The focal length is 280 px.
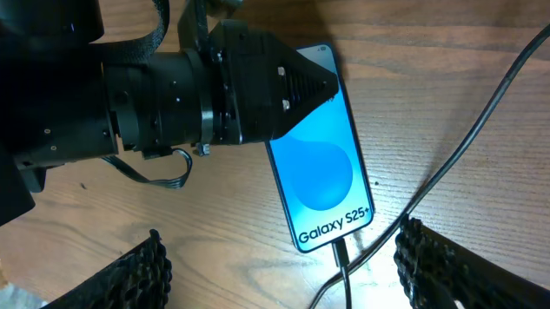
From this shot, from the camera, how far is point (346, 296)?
0.891ft

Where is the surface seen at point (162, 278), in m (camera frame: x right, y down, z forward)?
(-0.038, 0.042, 0.094)

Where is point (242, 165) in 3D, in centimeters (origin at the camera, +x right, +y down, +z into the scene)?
(-3.4, 1.1, 29.6)

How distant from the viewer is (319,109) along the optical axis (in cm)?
22.6

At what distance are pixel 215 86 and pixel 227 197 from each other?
0.182m

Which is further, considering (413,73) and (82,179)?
(82,179)

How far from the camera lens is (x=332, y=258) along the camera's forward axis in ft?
0.909

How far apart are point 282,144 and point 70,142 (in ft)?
0.460

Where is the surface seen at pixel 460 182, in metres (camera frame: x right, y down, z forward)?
(0.141, 0.021, 0.214)

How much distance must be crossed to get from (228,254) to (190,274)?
80mm

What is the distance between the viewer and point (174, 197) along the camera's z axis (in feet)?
1.157

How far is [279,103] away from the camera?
164 mm

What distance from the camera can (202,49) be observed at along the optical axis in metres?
0.164

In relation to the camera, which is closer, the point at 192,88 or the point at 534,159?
the point at 192,88

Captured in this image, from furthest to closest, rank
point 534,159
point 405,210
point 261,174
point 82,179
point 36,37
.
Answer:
point 82,179 → point 261,174 → point 405,210 → point 534,159 → point 36,37

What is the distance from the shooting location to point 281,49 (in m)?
0.169

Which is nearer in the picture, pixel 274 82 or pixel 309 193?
pixel 274 82

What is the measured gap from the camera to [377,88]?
223mm

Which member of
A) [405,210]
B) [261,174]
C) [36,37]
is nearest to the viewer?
[36,37]

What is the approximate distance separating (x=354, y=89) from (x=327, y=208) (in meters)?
0.101

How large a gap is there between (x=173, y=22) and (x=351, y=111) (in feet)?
0.674

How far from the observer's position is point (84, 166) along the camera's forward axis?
0.422 m

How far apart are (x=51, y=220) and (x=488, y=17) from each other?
673mm
